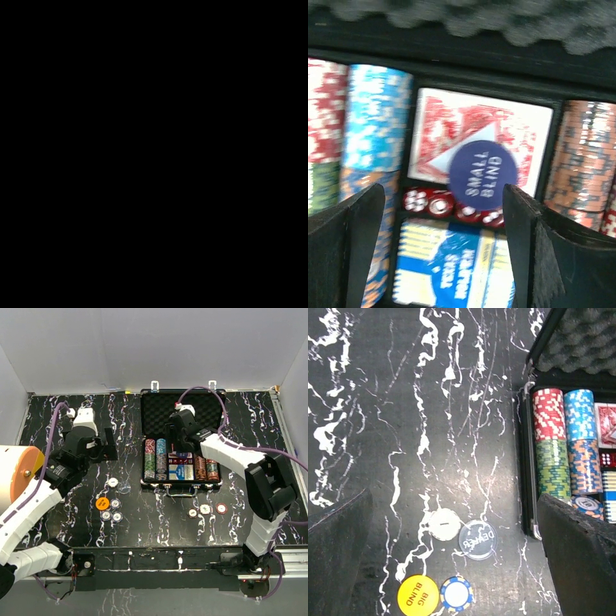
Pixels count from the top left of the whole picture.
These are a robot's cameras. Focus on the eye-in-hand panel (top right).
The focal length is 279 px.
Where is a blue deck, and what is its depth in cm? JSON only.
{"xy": [453, 256], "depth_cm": 20.6}
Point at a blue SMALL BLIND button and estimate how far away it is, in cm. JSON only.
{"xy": [482, 174], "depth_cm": 18.5}
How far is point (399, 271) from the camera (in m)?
0.212
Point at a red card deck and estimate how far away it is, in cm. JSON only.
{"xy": [440, 128], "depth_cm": 19.5}
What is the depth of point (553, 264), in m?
0.073
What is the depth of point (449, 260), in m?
0.206
